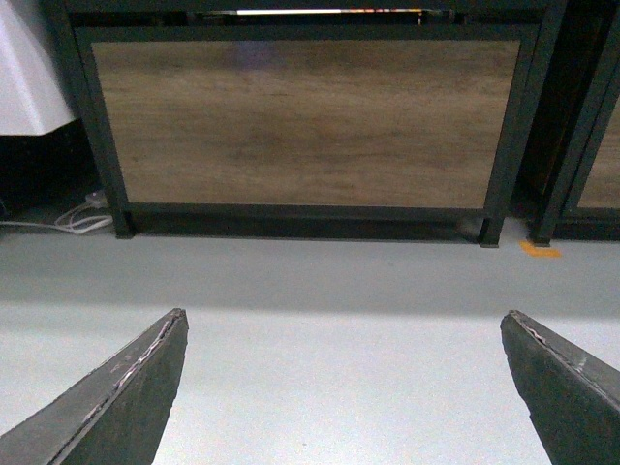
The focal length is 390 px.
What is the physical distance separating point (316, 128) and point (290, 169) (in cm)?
12.3

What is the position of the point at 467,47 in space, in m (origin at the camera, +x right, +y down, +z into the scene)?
(0.332, -0.400, 0.807)

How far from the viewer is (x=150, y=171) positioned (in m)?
0.999

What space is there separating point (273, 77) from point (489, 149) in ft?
1.747

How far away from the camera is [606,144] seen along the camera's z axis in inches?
36.62

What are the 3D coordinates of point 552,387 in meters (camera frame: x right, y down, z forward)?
(0.052, 0.032, 0.081)

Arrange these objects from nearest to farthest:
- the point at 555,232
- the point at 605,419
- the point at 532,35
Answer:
the point at 605,419 < the point at 532,35 < the point at 555,232

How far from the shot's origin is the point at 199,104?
894mm

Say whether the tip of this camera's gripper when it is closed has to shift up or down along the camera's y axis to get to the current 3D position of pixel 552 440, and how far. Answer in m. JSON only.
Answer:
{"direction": "down", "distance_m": 0.021}

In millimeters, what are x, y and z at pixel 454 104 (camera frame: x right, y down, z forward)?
(326, -300, 864)

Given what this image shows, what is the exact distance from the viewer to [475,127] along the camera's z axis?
2.914 feet

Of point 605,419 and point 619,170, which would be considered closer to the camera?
point 605,419

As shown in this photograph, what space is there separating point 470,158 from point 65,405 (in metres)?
0.987

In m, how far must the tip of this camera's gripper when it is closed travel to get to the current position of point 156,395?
0.046

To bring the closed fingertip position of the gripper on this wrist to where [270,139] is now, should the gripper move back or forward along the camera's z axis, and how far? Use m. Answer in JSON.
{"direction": "forward", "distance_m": 0.830}

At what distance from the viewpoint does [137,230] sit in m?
1.164

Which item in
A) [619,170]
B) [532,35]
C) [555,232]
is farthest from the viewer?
[555,232]

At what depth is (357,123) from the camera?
0.897m

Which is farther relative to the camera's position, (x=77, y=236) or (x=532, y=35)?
(x=77, y=236)

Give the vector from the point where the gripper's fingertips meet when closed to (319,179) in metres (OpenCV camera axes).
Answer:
(0.016, -0.168, 0.879)

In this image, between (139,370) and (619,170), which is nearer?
(139,370)

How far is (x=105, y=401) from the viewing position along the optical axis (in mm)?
67

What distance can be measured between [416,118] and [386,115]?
0.069 metres

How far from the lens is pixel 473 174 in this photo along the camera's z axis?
948 millimetres

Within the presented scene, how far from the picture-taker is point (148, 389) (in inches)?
3.14

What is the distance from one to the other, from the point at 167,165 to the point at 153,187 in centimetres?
8.2

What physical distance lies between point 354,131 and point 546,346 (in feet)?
2.855
